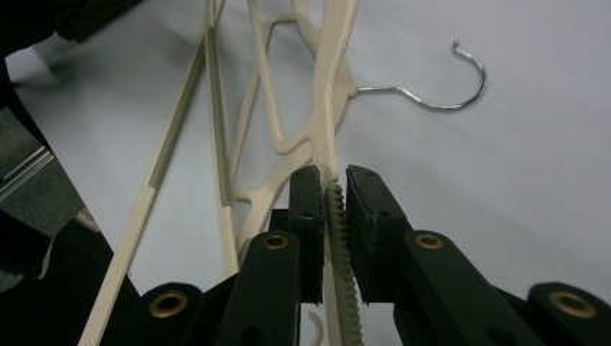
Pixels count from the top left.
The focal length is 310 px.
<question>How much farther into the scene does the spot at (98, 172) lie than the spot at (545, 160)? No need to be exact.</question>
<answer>Around 5 centimetres.</answer>
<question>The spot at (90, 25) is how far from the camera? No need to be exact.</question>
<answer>Around 28 centimetres.</answer>
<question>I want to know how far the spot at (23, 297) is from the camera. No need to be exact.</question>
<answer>Around 27 centimetres.</answer>
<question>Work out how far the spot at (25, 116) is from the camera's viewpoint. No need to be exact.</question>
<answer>Around 27 centimetres.</answer>
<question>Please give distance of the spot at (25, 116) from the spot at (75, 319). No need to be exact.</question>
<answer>Around 18 centimetres.</answer>
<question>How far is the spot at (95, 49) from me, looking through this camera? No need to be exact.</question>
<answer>Around 28 centimetres.</answer>
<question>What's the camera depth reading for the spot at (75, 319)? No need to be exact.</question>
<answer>Around 25 centimetres.</answer>
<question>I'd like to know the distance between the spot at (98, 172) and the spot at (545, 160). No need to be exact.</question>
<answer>Around 27 centimetres.</answer>
